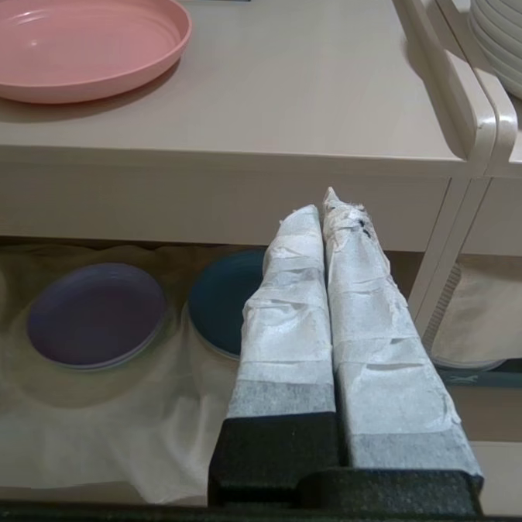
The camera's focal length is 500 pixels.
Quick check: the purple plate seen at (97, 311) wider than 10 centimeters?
yes

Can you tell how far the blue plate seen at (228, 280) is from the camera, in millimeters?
776 millimeters

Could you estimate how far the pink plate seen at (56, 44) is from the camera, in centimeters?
43.5 centimeters

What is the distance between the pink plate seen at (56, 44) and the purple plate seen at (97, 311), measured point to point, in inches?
16.8 inches

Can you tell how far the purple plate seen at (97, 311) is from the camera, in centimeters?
75.0 centimeters

